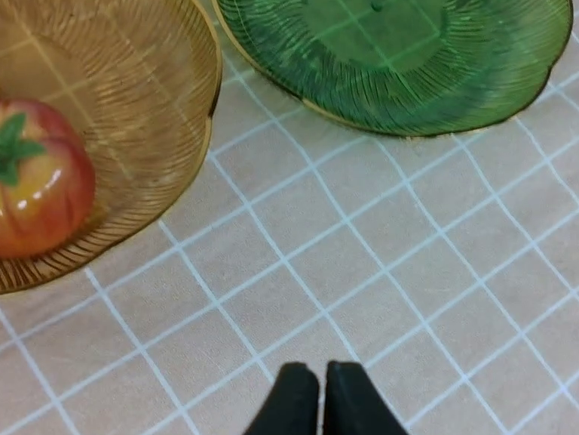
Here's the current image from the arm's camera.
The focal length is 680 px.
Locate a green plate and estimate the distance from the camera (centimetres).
(388, 45), 46.5 cm
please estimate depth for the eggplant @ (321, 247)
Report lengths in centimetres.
not in this picture
